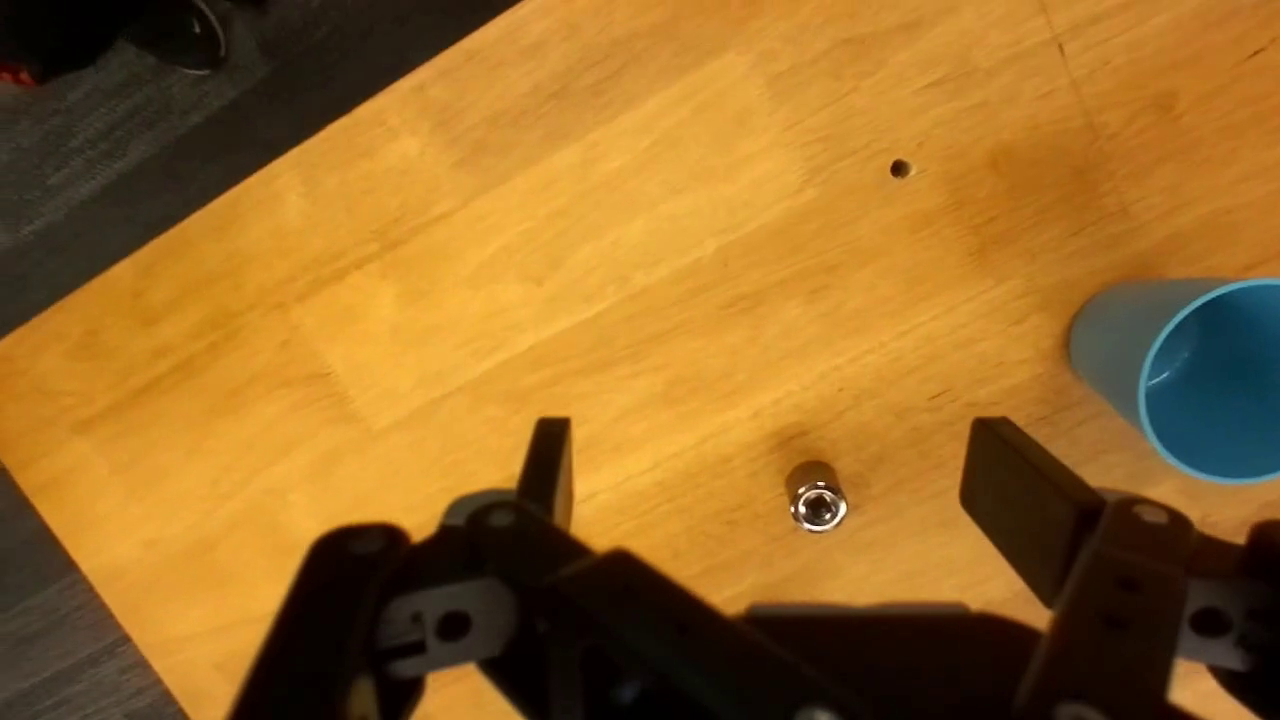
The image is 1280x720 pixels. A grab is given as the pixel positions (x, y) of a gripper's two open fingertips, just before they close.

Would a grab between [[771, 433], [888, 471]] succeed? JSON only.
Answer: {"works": false, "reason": "slips"}

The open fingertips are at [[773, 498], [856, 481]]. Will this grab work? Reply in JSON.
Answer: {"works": true}

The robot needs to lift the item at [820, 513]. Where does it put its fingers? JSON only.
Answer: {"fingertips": [[767, 499], [862, 480]]}

